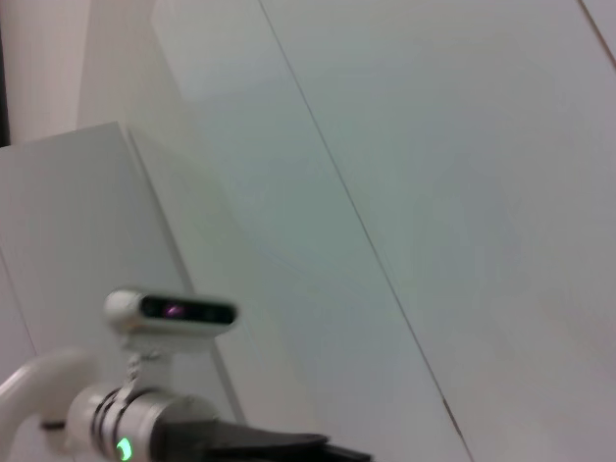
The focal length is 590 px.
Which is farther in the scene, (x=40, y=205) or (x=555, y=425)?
(x=40, y=205)

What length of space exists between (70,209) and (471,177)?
1.089 meters

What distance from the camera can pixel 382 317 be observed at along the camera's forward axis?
77.8 centimetres

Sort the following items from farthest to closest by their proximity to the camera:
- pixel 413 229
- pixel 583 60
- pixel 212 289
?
pixel 212 289
pixel 413 229
pixel 583 60

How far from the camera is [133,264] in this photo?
1396 mm

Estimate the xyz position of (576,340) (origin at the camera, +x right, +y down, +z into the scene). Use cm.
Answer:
(23.7, 9.7, 52.8)

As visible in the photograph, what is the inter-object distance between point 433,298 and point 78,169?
106.1 cm

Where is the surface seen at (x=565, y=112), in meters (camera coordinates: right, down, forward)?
(0.210, -0.097, 0.488)

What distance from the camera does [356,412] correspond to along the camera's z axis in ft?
2.931

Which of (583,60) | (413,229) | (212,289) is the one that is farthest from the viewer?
(212,289)

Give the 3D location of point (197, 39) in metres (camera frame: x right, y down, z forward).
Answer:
(-0.190, -0.330, 1.035)

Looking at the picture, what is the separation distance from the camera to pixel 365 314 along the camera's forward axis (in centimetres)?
81.0

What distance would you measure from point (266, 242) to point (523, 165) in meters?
0.547

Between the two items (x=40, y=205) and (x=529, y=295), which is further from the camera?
(x=40, y=205)

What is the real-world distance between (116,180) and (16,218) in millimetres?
235

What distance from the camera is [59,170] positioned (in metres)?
1.436

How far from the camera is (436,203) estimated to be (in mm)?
641

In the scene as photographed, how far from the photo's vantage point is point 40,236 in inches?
53.88

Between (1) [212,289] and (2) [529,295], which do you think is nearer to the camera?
(2) [529,295]

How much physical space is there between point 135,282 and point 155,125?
362mm

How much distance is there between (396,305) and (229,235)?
469 mm

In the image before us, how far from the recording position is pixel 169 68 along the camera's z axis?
46.13 inches

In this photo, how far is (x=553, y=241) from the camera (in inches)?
20.68
